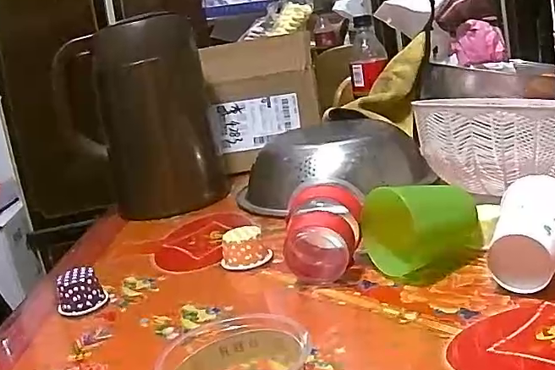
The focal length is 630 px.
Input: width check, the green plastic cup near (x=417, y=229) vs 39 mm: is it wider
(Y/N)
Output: Y
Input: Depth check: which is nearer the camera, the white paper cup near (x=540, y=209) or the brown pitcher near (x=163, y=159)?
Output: I'd say the white paper cup.
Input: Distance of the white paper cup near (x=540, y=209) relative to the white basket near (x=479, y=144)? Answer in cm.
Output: I get 14.5 cm.
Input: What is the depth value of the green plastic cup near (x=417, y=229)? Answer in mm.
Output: Its depth is about 479 mm.
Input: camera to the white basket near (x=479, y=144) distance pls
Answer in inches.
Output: The depth is 22.6 in.
